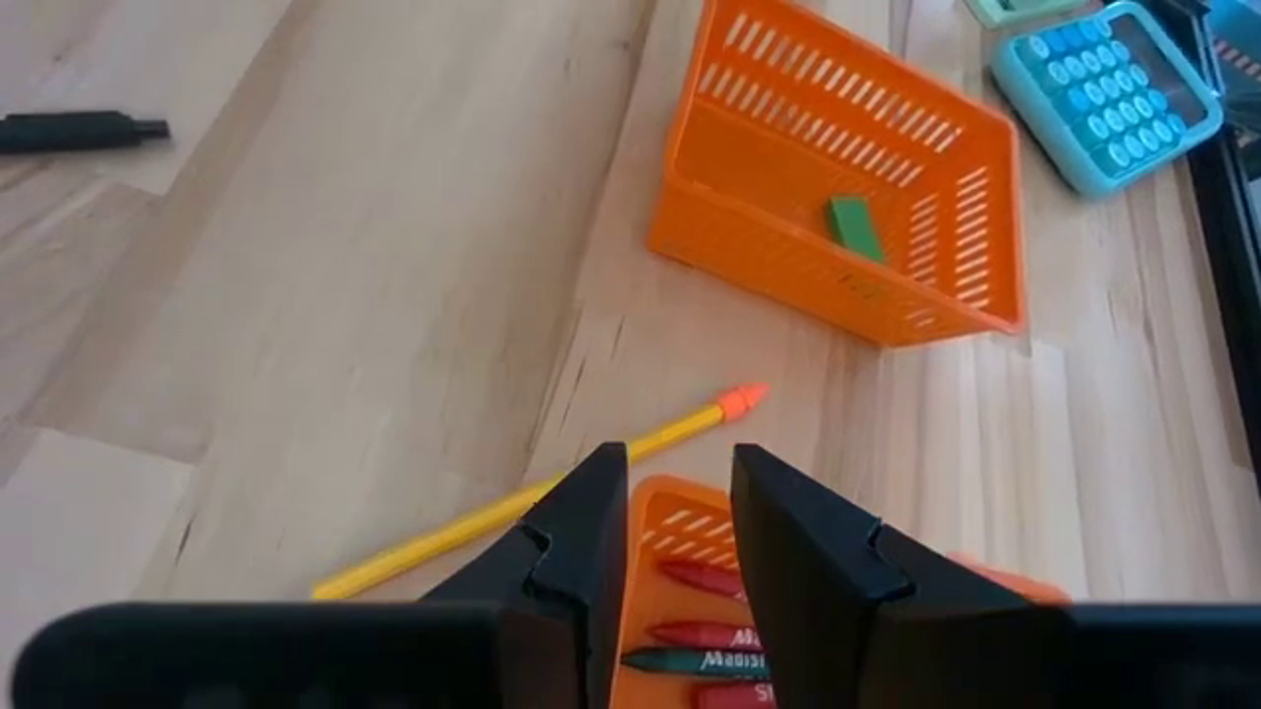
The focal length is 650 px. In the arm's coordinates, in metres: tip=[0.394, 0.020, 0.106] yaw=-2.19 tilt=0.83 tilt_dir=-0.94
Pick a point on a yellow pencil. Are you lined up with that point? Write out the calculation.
Yellow pencil: pixel (483, 520)
Spot straight below the gripper: (541, 551)
Error right in the picture ~ -0.020 m
Error up in the picture ~ 0.008 m
Picture right, in the arm's axes = (cos(yaw), sin(yaw)) = (cos(-2.19), sin(-2.19)) = (-0.580, -0.814)
Picture up, in the arm's axes = (-sin(yaw), cos(yaw)) = (0.814, -0.580)
Move = error right * picture right + error up * picture up = -0.020 * (-0.580, -0.814) + 0.008 * (0.814, -0.580) = (0.018, 0.012) m
Target = tip + move = (0.394, 0.020) + (0.018, 0.012) = (0.412, 0.032) m
Length of the move = sqrt(0.018**2 + 0.012**2) = 0.022 m
Lined up (within 0.02 m)? 0.022 >= 0.02, so no
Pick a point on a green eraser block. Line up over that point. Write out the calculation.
Green eraser block: pixel (852, 225)
Spot straight below the gripper: (541, 551)
Error right in the picture ~ 0.134 m
Error up in the picture ~ 0.150 m
Picture right, in the arm's axes = (cos(yaw), sin(yaw)) = (cos(-2.19), sin(-2.19)) = (-0.580, -0.814)
Picture up, in the arm's axes = (-sin(yaw), cos(yaw)) = (0.814, -0.580)
Move = error right * picture right + error up * picture up = 0.134 * (-0.580, -0.814) + 0.150 * (0.814, -0.580) = (0.044, -0.196) m
Target = tip + move = (0.394, 0.020) + (0.044, -0.196) = (0.438, -0.176) m
Length of the move = sqrt(0.044**2 + (-0.196)**2) = 0.201 m
Lined up before the move (within 0.02 m)? 0.201 >= 0.02, so no
